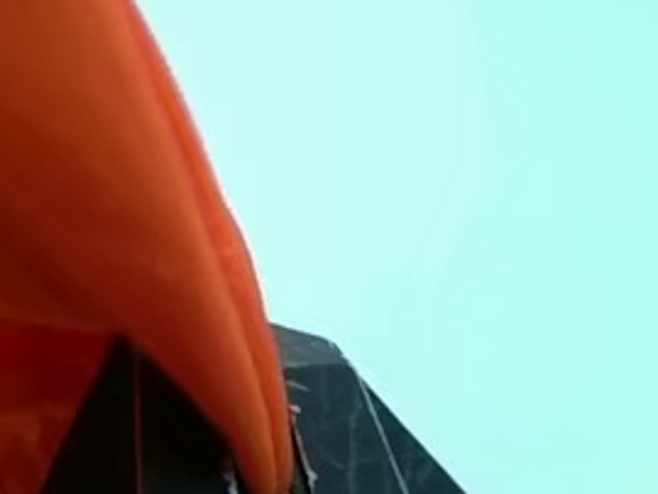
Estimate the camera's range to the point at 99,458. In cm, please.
That's 6.7 cm.
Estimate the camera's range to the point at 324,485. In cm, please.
That's 6.8 cm.
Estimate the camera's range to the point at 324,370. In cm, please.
That's 7.4 cm.
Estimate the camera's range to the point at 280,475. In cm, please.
That's 6.9 cm.
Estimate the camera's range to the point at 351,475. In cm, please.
That's 6.9 cm.
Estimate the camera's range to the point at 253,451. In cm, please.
That's 6.9 cm.
